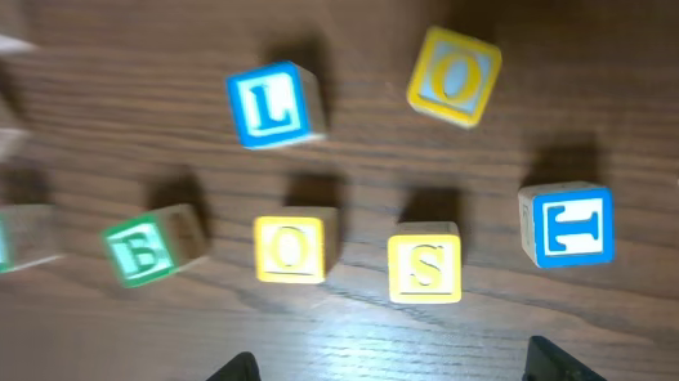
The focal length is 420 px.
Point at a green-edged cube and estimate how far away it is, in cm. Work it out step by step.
Pixel: (155, 243)
Edges: (144, 215), (168, 275)
Size in the image = sqrt((168 - 144)^2 + (275 - 215)^2) = 65 px
Physical size: about 2.9 cm
Distance from the camera = focal length * physical size / size in the image = 420 * 2.9 / 65 = 18.7 cm
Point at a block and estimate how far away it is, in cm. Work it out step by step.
Pixel: (458, 62)
Edges: (440, 117), (468, 36)
Size in the image = sqrt((468 - 440)^2 + (117 - 36)^2) = 86 px
Physical size: about 3.2 cm
Distance from the camera = focal length * physical size / size in the image = 420 * 3.2 / 86 = 15.6 cm
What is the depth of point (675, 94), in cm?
17.9
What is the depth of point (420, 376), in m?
0.220
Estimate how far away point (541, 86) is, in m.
0.185
